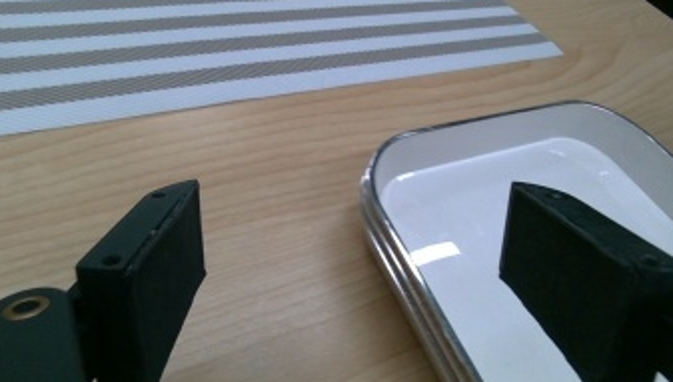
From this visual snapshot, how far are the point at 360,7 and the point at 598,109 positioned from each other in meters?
0.153

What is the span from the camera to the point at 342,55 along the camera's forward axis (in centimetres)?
24.6

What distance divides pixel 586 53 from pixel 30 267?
0.354 meters

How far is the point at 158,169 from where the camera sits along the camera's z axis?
0.563 feet

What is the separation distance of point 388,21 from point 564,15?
0.535ft

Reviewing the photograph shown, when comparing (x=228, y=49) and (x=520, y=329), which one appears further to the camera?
(x=228, y=49)

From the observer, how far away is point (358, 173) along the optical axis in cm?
19.6

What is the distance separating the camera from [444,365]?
0.437ft

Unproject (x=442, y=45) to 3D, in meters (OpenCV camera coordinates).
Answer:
(0.067, -0.093, 0.276)

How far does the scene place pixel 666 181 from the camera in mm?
207

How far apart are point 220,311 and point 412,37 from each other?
0.683 ft

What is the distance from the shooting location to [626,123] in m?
0.212

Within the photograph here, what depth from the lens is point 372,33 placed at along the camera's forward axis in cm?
26.6

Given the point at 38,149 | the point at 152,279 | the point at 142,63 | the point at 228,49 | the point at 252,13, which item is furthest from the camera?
the point at 252,13

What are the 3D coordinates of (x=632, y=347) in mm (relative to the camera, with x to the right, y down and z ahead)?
(47, 25, 71)

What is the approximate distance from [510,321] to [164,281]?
134 mm

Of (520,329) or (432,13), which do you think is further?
(432,13)

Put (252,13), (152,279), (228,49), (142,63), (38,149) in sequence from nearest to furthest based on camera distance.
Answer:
(152,279)
(38,149)
(142,63)
(228,49)
(252,13)

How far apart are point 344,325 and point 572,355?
0.273 feet

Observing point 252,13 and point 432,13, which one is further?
point 432,13

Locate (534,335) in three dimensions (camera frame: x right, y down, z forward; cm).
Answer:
(7.3, 5.3, 16.4)

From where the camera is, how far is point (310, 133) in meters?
0.203

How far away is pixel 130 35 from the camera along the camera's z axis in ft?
0.703
